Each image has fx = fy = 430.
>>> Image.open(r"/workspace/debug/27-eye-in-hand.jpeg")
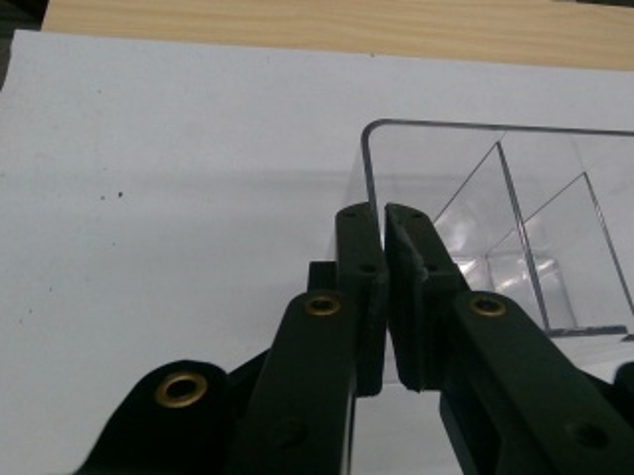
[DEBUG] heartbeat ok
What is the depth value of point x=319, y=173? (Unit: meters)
0.230
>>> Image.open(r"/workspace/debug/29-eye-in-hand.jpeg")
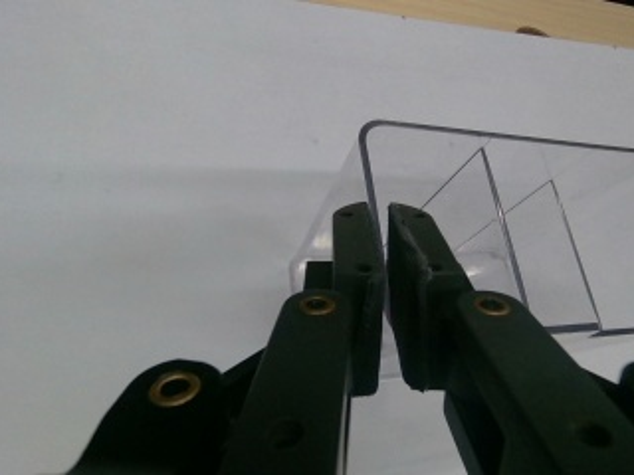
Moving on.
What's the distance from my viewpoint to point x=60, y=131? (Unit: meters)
0.204
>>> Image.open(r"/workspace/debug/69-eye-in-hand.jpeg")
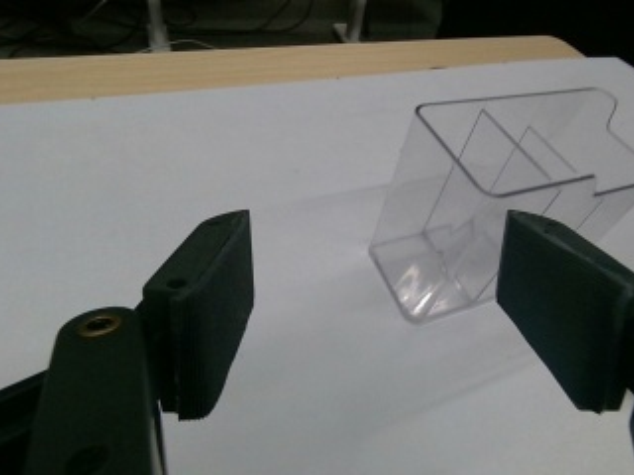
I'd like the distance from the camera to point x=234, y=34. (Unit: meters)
1.686
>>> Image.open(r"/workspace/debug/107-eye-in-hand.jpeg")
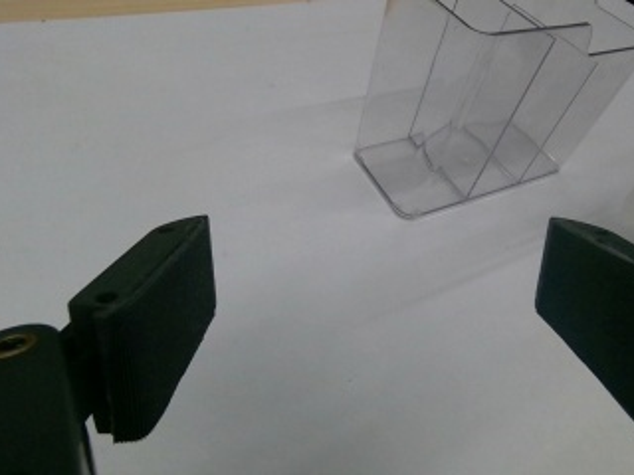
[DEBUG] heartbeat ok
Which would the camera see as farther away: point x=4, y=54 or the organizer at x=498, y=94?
point x=4, y=54
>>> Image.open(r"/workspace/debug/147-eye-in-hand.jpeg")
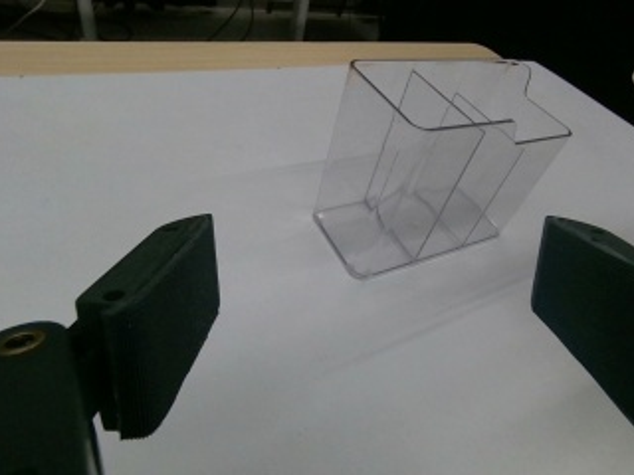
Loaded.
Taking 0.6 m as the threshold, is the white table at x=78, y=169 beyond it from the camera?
no
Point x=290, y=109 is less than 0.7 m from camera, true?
yes
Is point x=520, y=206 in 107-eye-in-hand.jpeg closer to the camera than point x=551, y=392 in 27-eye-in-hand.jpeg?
no
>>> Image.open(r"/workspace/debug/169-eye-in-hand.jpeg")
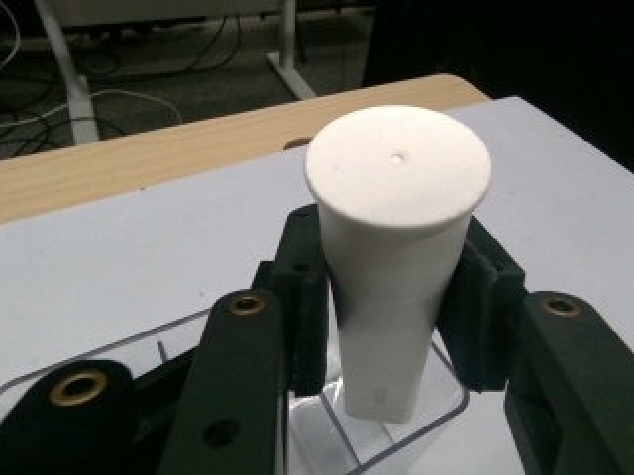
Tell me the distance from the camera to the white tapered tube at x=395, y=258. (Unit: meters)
0.074
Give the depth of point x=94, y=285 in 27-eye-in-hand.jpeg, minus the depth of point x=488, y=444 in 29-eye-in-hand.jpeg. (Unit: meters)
0.128
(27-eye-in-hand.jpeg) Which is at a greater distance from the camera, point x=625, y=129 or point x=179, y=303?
point x=625, y=129
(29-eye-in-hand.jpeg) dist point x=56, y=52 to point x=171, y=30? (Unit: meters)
0.058
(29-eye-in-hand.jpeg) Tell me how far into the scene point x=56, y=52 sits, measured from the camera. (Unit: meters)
0.221
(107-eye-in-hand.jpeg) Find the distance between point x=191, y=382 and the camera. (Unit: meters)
0.159
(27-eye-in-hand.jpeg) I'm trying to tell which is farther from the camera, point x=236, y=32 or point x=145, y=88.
point x=236, y=32
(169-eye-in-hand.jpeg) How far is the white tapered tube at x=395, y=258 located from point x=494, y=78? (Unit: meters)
1.054
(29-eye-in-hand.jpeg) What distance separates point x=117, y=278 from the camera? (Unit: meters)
0.183
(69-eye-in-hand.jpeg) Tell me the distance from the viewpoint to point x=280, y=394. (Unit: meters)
0.201
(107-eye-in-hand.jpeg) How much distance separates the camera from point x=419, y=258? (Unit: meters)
0.207
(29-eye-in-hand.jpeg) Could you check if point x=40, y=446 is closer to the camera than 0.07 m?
no
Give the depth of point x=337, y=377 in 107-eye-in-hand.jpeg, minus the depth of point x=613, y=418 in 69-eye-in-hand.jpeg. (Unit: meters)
-0.047
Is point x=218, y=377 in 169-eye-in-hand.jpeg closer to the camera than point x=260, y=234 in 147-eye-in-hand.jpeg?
yes
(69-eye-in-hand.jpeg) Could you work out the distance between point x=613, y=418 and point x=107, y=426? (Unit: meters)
0.252
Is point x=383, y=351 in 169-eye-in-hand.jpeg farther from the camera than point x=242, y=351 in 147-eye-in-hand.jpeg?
no
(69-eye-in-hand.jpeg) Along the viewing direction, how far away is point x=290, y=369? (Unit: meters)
0.210
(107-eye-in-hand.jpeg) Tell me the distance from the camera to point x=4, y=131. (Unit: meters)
0.232
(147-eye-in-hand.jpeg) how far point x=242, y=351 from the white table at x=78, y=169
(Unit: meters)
0.156
